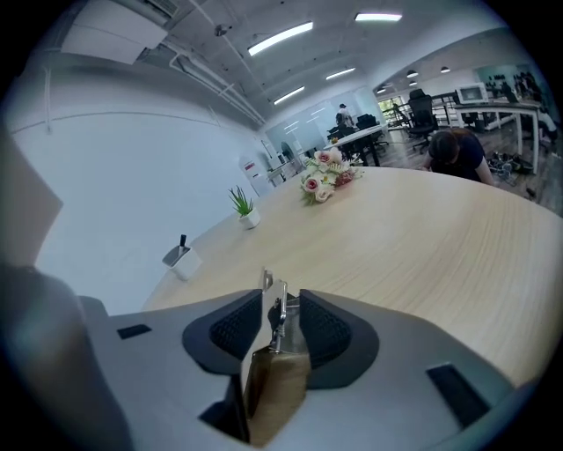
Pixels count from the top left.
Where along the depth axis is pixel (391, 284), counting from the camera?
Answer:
0.09 metres
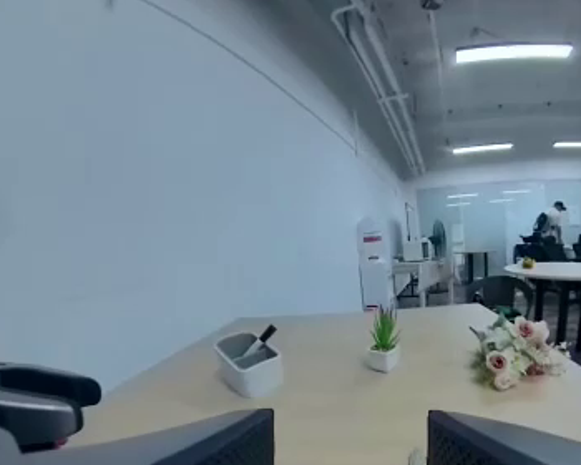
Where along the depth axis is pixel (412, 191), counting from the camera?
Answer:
4.83 metres
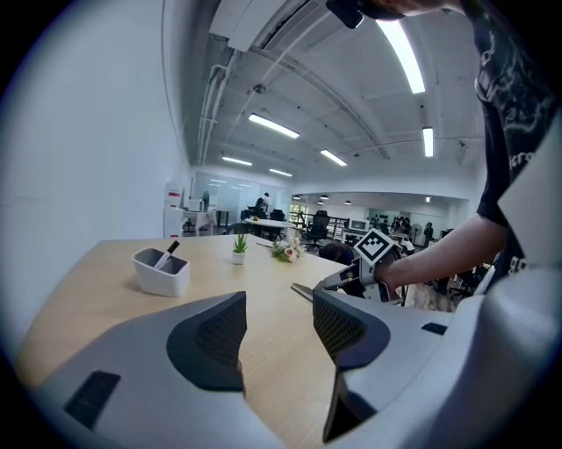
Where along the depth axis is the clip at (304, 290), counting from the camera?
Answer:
0.36 metres
